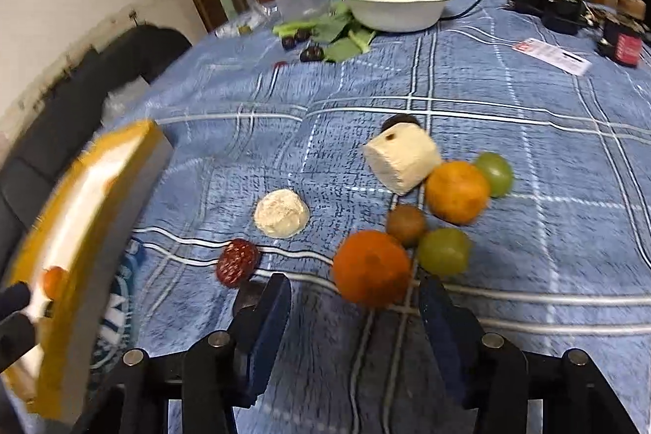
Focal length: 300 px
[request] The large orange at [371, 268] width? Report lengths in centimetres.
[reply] 3.6
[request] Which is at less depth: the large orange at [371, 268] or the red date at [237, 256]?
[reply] large orange
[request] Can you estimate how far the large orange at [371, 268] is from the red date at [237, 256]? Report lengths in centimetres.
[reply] 8.1
